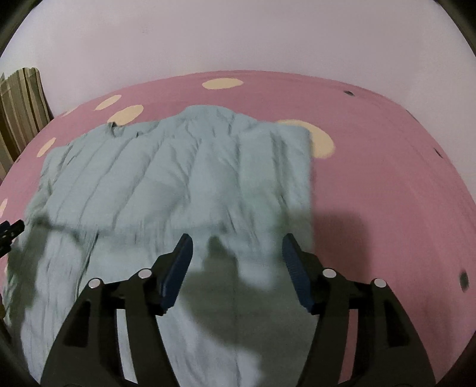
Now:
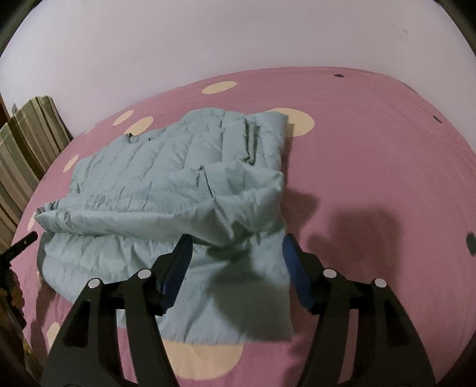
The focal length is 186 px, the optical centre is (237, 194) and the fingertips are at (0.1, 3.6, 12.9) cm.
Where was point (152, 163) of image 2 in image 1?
[143, 173]
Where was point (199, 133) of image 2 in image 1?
[208, 139]
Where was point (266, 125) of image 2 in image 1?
[295, 144]
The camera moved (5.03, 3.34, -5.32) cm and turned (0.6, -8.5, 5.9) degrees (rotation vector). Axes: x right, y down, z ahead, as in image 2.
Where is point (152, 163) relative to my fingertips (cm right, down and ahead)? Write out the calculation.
Same point in image 1: (143, 173)
Lens distortion: large, but it mostly cancels out here
Corrected for the turn = (143, 173) rotated by (-0.6, 8.5, -5.9) degrees = (174, 184)
Disparity in x = 174 - 152 = 22 px
Pixels from centre = 174 - 237 = -63 px
Depth = (focal length * move right - pixels from centre * move ahead) / disparity = (186 * 5.03 - (-63) * (-5.32)) / 22 = (935.58 - 335.16) / 22 = 600.42 / 22 = 27.3 cm
Right of the camera: about -13.7 cm
Down from the camera: about -5.0 cm
From the fingertips = (right, down, depth) - fingertips = (-13.7, -5.0, 27.3) - (0.1, 3.6, 12.9) = (-13.8, -8.6, 14.4) cm
If I closed now, would that point be between the fingertips? no
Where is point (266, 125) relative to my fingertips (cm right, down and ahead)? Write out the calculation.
Same point in image 1: (295, 144)
Lens distortion: small
Corrected for the turn = (295, 144) rotated by (-0.6, 8.5, -5.9) degrees = (321, 136)
Disparity in x = 321 - 266 = 55 px
Pixels from centre = 321 - 237 = 84 px
Depth = (focal length * move right - pixels from centre * move ahead) / disparity = (186 * 5.03 - 84 * (-5.32)) / 55 = (935.58 - (-446.88)) / 55 = 1382.46 / 55 = 25.1 cm
Right of the camera: about 4.2 cm
Down from the camera: about -10.0 cm
From the fingertips = (right, down, depth) - fingertips = (4.2, -10.0, 25.1) - (0.1, 3.6, 12.9) = (4.1, -13.6, 12.2) cm
If I closed now, would that point be between the fingertips? no
